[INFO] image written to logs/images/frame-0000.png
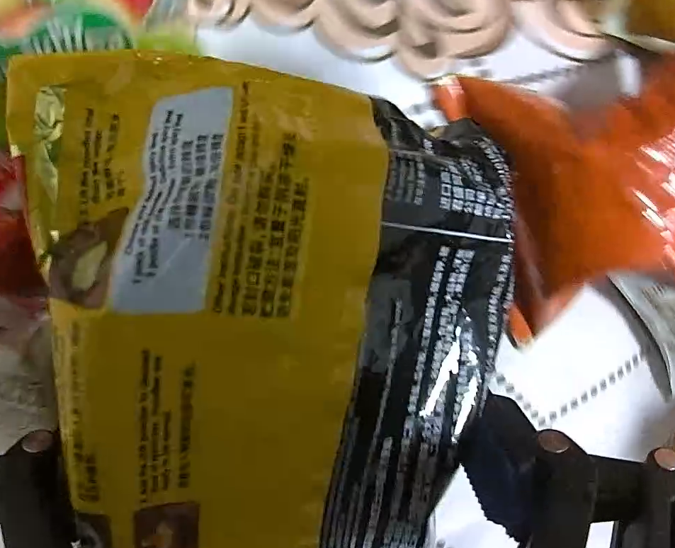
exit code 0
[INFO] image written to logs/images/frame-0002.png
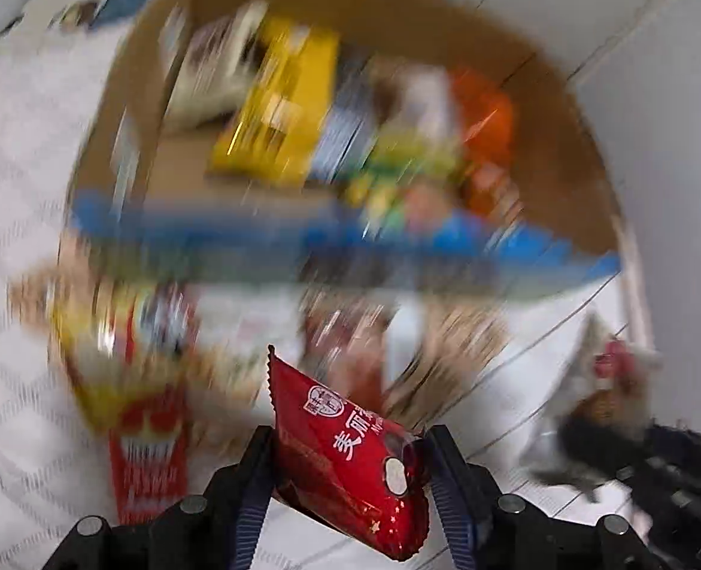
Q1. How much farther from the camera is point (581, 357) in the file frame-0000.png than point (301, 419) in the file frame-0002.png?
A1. 4.8cm

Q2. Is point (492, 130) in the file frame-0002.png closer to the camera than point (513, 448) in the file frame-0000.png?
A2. no

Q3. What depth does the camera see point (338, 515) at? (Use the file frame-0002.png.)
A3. around 8.5cm

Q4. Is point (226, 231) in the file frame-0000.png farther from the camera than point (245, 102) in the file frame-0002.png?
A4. no

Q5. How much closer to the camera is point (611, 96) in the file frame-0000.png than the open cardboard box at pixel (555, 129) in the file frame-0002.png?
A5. 12.6cm

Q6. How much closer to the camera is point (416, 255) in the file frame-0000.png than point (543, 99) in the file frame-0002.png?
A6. 19.7cm

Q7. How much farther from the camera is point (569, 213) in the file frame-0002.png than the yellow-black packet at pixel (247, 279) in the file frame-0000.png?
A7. 17.7cm

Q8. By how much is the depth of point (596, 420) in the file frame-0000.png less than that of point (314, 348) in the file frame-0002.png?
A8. 8.7cm

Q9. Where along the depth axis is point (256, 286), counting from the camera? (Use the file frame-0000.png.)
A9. around 6.5cm

